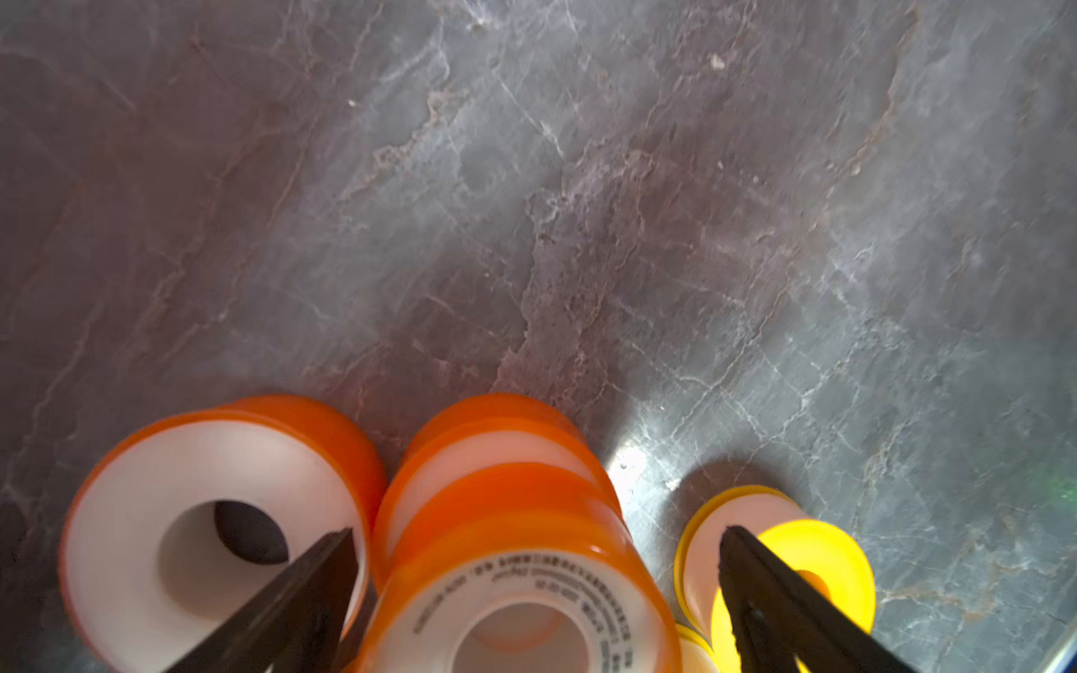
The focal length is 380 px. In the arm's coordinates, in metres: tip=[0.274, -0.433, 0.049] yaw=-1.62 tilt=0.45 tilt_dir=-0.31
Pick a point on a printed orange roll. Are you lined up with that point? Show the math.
Printed orange roll: pixel (513, 589)
Where the gripper would land: (535, 547)
Gap right in the picture ≈ -0.007 m
Gap up in the picture ≈ 0.005 m, after correcting for the viewing angle (in raw pixels, the point is below the landing spot)
Picture right, in the arm's axes = (cos(yaw), sin(yaw)) = (cos(-1.62), sin(-1.62)) = (-0.049, -0.999)
Picture up, in the arm's axes = (-sin(yaw), cos(yaw)) = (0.999, -0.049)
Move = gap right × picture right + gap up × picture up = -0.007 × (-0.049, -0.999) + 0.005 × (0.999, -0.049) = (0.005, 0.007) m
New position = tip + move = (0.274, -0.433) + (0.005, 0.007) = (0.279, -0.426) m
Length of the move = √(0.005² + 0.007²) = 0.009 m
Lined up (within 0.02 m)? 0.009 < 0.02, so yes
